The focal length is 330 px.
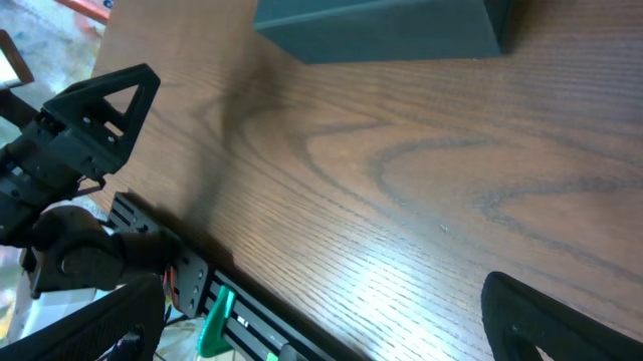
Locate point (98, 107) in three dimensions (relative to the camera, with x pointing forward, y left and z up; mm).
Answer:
(300, 204, 66)

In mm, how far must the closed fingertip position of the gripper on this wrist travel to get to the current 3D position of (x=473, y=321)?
191

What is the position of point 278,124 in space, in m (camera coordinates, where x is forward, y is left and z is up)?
(0.380, 0.046, 0.063)

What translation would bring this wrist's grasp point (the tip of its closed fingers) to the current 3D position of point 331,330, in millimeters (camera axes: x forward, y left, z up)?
(206, -12, -105)

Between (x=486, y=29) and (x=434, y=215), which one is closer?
(x=486, y=29)

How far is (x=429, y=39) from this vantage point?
9.66 inches

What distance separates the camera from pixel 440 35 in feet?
0.775

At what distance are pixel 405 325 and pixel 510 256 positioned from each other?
0.320 ft

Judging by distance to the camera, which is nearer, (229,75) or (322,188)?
(322,188)

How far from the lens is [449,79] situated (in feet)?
0.887

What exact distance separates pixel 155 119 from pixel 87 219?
25.7 cm

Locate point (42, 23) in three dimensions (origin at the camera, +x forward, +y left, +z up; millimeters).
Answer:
(883, 754, 426)

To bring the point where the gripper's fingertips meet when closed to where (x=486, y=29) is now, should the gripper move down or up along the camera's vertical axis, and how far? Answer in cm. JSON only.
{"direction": "up", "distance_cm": 13.4}

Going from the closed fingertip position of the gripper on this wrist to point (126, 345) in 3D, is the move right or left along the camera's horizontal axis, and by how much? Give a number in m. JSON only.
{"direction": "left", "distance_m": 0.050}

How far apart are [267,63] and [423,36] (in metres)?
0.221

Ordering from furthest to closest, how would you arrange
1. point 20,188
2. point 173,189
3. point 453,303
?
point 173,189 → point 20,188 → point 453,303

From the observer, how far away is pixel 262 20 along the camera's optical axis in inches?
11.59

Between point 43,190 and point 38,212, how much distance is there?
0.028m

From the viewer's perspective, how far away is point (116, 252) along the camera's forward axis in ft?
1.150

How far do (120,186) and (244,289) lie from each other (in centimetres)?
39.2

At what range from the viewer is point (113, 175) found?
2.039 ft

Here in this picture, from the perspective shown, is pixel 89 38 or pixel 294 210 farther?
pixel 89 38

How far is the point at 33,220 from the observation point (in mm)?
301

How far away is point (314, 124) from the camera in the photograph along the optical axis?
1.142ft

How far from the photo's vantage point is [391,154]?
291 millimetres

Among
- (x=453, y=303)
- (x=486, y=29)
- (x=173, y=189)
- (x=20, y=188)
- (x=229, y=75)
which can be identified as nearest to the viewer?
(x=486, y=29)

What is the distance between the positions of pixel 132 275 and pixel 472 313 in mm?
357
